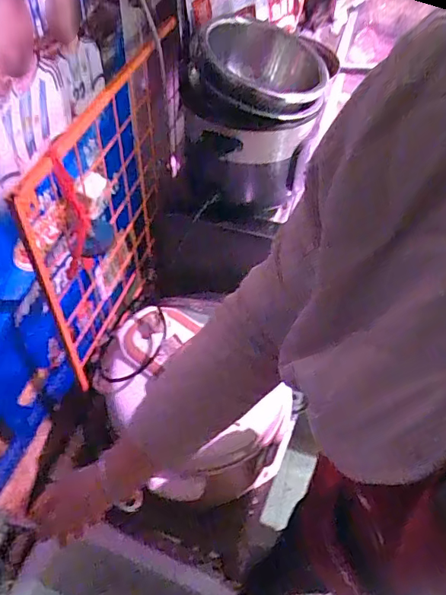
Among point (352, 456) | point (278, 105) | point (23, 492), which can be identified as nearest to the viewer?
point (352, 456)

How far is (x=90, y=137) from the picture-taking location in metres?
0.595

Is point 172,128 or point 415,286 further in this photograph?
point 172,128

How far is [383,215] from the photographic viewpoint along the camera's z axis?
0.252 meters

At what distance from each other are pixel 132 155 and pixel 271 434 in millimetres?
441

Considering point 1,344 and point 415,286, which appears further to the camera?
point 1,344

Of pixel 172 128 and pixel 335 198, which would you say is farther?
pixel 172 128

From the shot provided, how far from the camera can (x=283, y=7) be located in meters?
0.832

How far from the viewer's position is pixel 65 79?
52.9 centimetres

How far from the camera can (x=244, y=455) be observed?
0.655m

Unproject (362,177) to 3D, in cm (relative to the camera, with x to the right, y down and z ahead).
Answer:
(7.4, -6.3, 25.1)

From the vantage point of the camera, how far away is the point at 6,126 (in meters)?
0.463

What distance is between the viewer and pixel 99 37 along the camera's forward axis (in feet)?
1.858

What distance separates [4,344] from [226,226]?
371 millimetres

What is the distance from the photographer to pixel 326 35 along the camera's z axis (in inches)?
44.81

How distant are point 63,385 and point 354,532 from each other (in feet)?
1.532

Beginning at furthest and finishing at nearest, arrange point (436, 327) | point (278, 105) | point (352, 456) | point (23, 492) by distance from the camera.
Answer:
1. point (23, 492)
2. point (278, 105)
3. point (352, 456)
4. point (436, 327)

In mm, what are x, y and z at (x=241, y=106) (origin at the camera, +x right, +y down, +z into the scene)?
(25, -256, 639)

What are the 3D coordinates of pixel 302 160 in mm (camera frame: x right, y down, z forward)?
(125, -216, 748)

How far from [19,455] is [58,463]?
123 millimetres

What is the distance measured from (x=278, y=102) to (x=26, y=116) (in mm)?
325

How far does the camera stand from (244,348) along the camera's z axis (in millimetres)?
468

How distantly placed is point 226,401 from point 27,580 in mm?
433
